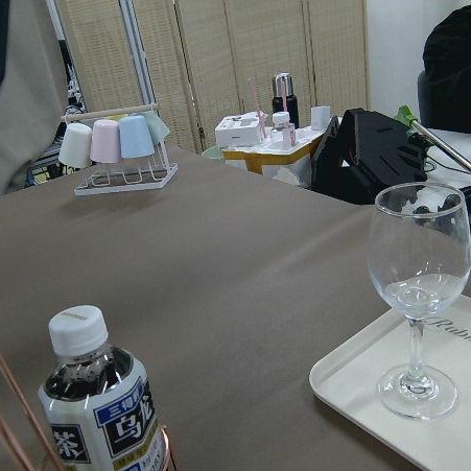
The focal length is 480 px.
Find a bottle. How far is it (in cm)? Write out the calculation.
Pixel: (96, 401)
Opposite edges: (47, 420), (149, 388)
Apparent span = sqrt((149 - 47)^2 + (420 - 388)^2) = 107 px
Real span: about 5.9 cm
Depth = focal length * real span / apparent span = 480 * 5.9 / 107 = 26.5 cm
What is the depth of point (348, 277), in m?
0.642
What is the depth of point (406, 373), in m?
0.460
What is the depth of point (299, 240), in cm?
75.6
